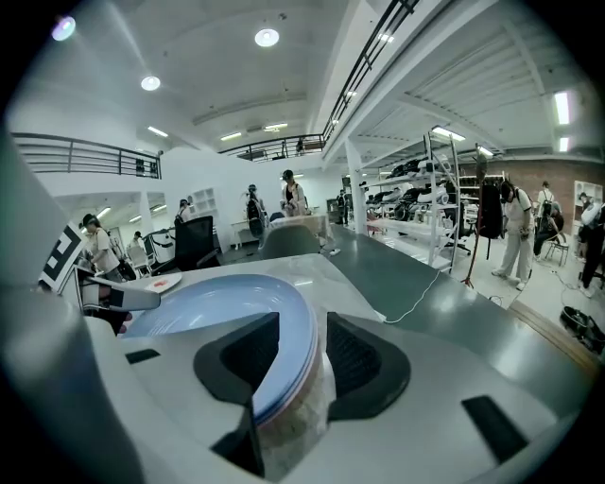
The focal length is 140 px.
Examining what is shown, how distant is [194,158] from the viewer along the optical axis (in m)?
3.11

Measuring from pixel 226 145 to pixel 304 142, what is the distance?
4.73 metres

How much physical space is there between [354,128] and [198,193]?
416.8cm

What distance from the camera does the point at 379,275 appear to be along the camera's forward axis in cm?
155.5

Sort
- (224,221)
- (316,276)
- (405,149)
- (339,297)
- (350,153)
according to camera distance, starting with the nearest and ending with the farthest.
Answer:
(339,297)
(316,276)
(405,149)
(350,153)
(224,221)

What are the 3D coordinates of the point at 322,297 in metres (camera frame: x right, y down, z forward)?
(0.032, 0.094, 0.239)

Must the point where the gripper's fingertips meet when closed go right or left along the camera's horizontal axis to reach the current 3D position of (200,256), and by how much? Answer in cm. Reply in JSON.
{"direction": "left", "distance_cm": 93.6}

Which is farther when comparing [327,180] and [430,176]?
[327,180]

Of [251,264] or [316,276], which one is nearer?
[316,276]

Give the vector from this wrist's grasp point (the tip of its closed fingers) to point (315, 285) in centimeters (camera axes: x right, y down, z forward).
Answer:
(2.9, 3.1, 16.9)

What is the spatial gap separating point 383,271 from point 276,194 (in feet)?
10.88

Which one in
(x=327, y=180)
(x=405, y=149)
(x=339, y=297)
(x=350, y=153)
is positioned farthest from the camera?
(x=327, y=180)

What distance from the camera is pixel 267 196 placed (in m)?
3.79

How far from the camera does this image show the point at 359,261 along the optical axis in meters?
2.00

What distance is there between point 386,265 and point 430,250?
1.959 ft

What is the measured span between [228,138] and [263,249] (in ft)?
27.56

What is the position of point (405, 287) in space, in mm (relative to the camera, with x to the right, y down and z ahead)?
(1010, 443, 1228)

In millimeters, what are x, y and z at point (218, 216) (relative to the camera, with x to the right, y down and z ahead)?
(-2357, -766, 3573)

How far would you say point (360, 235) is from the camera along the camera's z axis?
330.1cm

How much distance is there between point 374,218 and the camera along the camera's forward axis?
3321 millimetres

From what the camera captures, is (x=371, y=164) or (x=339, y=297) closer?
(x=339, y=297)

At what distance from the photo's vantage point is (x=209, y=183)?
3354 mm

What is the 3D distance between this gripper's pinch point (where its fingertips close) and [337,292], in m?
0.15

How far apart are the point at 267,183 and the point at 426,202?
3620 millimetres

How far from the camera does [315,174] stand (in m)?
5.59

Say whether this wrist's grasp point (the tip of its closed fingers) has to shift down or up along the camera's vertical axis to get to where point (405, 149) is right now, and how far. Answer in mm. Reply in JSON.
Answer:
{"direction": "up", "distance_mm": 1339}

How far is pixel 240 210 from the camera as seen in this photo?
3701 mm
